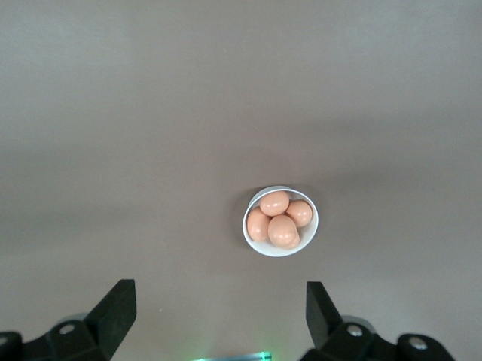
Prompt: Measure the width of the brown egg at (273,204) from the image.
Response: 43 millimetres

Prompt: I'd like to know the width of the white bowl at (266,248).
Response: 113 millimetres

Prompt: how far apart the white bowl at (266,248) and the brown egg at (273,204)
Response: 83 millimetres

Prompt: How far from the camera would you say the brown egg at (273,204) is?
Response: 428 millimetres

